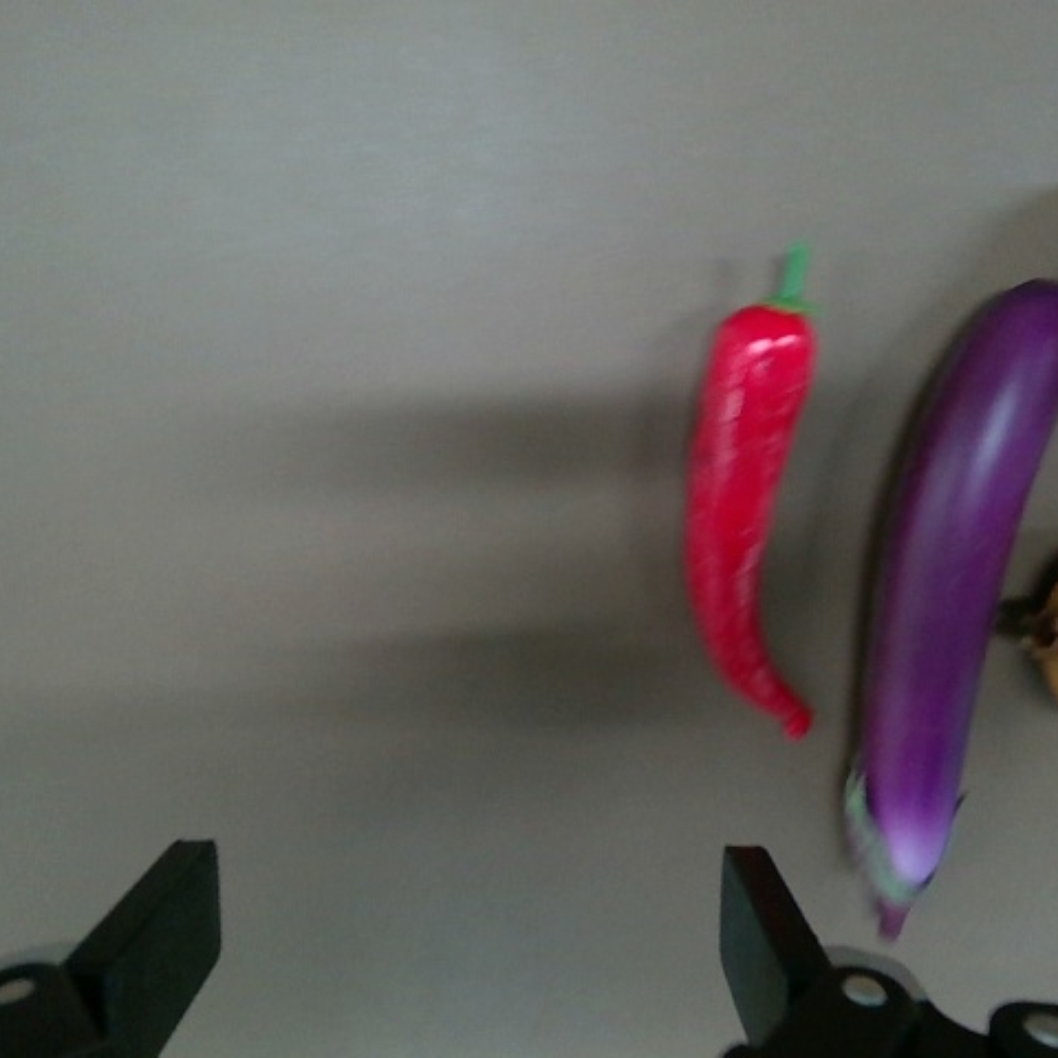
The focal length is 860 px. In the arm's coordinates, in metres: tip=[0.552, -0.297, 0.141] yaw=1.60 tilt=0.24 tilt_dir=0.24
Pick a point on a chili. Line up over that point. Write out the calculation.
Chili: at (746, 497)
Going straight down, the gripper lands at: (475, 579)
Offset right in the picture ~ 0.089 m
Offset up in the picture ~ 0.033 m
Picture right, in the arm's axes = (cos(yaw), sin(yaw)) = (cos(1.60), sin(1.60)) = (-0.029, 1.000)
Picture up, in the arm's axes = (-sin(yaw), cos(yaw)) = (-1.000, -0.029)
Move = offset right * picture right + offset up * picture up = 0.089 * (-0.029, 1.000) + 0.033 * (-1.000, -0.029) = (-0.036, 0.088) m
Goal = tip + move = (0.552, -0.297) + (-0.036, 0.088) = (0.516, -0.209) m
Length of the move = sqrt((-0.036)**2 + 0.088**2) = 0.095 m
Lined up to begin with (within 0.02 m)? 0.095 >= 0.02, so no
